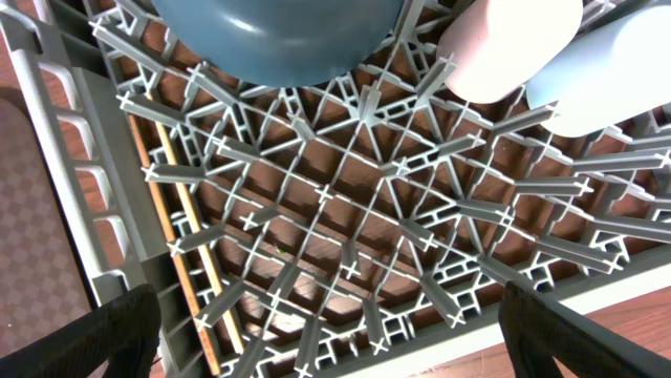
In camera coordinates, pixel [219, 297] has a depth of 25.8 cm.
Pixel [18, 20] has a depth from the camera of 23.5 cm.
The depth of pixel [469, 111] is 28.8 cm.
